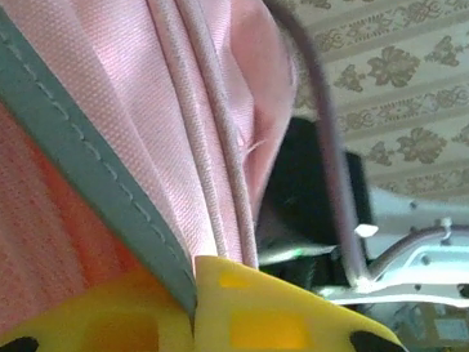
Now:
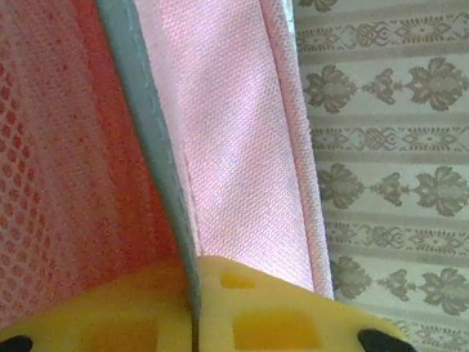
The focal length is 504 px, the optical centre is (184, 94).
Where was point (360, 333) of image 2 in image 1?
on the gripper
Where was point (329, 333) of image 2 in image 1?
on the gripper
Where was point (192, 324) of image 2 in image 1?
on the gripper
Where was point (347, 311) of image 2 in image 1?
on the gripper
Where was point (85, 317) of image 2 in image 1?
on the gripper
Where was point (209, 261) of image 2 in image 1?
on the gripper
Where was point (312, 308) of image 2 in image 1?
on the gripper
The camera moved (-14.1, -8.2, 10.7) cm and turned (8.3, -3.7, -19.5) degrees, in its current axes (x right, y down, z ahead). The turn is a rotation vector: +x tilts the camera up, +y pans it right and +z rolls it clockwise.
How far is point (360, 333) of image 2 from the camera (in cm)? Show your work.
In image 1: it moves with the camera, so can't triangulate
Depth ≈ 6.4 cm
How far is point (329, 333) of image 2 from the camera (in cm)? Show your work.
In image 1: it moves with the camera, so can't triangulate
Depth ≈ 6.4 cm
